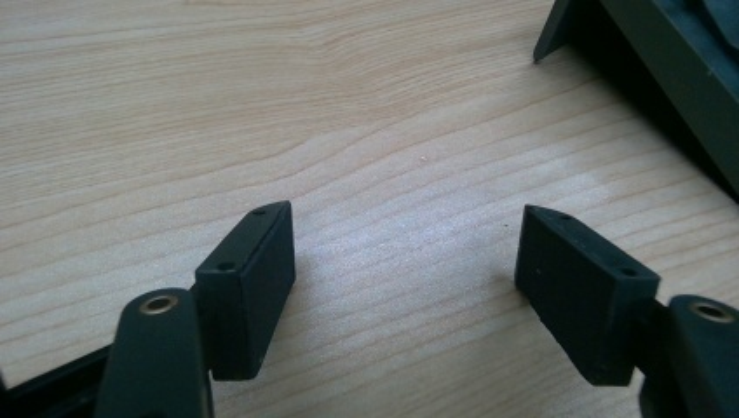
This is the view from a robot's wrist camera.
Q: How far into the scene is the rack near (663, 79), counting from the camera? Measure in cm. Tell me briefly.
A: About 12.1 centimetres.
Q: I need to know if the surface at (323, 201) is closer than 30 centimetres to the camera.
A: Yes.
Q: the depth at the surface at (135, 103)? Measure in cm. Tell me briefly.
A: Looks like 14.0 centimetres.
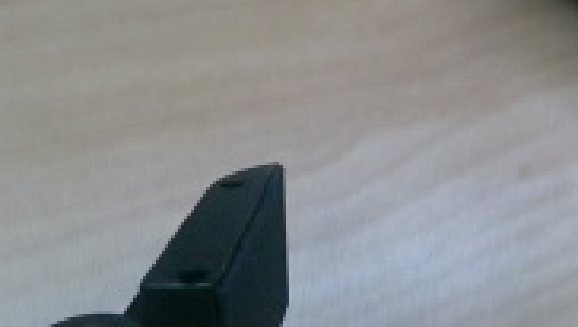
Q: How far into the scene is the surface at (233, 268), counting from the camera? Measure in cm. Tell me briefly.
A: About 7.7 centimetres.
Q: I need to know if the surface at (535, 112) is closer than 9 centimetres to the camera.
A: No.
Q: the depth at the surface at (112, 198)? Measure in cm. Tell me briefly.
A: Looks like 16.0 centimetres.
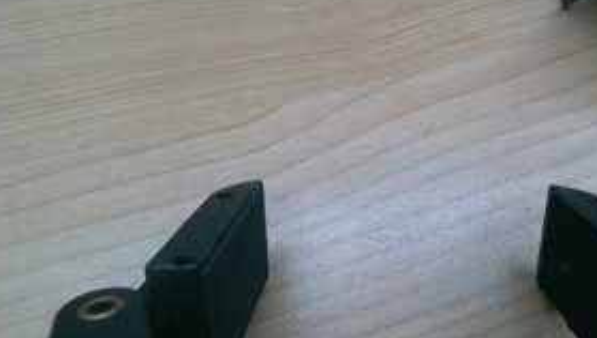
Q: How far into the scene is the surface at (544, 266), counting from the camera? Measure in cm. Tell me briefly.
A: About 9.8 centimetres.
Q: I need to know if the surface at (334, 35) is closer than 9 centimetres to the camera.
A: No.
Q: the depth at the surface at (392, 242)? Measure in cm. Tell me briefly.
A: Looks like 11.1 centimetres.
